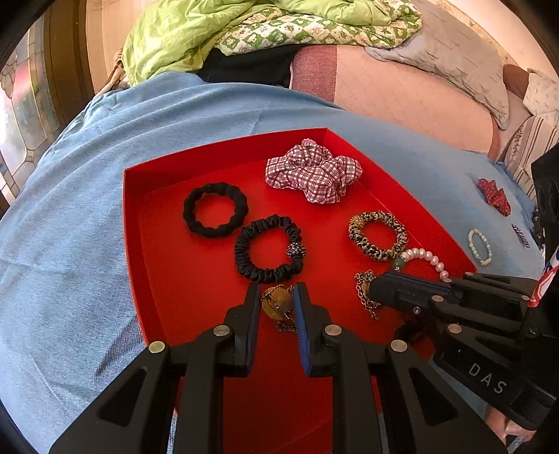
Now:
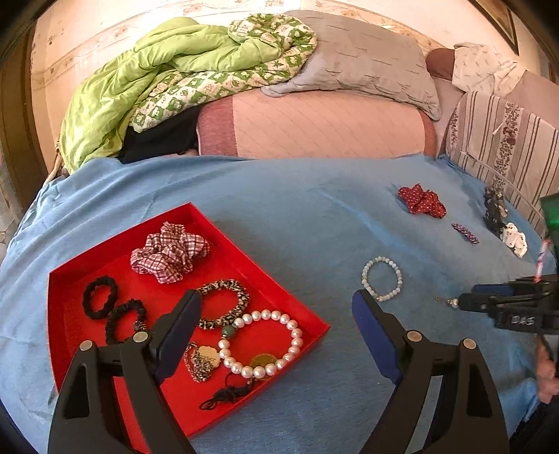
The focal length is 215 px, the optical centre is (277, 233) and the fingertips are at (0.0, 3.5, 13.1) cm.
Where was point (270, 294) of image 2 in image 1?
[422, 235]
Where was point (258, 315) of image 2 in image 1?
[417, 252]
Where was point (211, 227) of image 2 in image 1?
[362, 157]
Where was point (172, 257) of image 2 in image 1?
[334, 175]
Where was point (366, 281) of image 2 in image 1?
[472, 245]
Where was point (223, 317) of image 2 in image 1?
[393, 249]
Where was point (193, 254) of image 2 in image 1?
[352, 178]
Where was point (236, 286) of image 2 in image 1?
[395, 220]
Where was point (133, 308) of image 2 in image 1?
[278, 227]
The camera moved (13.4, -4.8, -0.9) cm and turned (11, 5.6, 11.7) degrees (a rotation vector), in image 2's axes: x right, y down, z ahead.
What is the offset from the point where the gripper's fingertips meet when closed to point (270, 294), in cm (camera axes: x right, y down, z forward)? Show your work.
Same point in image 1: (422, 235)
Lens distortion: too large to triangulate
Estimated depth ≈ 19.8 cm
Right of the camera ≈ -0.7 cm
Down from the camera ≈ 5.9 cm
Offset = (right, down, depth) − fingertips = (-0.7, 5.9, 19.8) − (0.0, 3.5, 13.1) = (-0.7, 2.4, 6.7) cm
Would the fingertips close on that exact spot? no
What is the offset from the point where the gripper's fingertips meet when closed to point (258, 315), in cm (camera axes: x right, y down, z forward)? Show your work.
Same point in image 1: (417, 252)
Lens distortion: too large to triangulate
Estimated depth ≈ 18.3 cm
Right of the camera ≈ -1.7 cm
Down from the camera ≈ 7.4 cm
Offset = (right, down, depth) − fingertips = (-1.7, 7.4, 18.3) − (0.0, 3.5, 13.1) = (-1.7, 3.9, 5.2) cm
Would the fingertips close on that exact spot? no
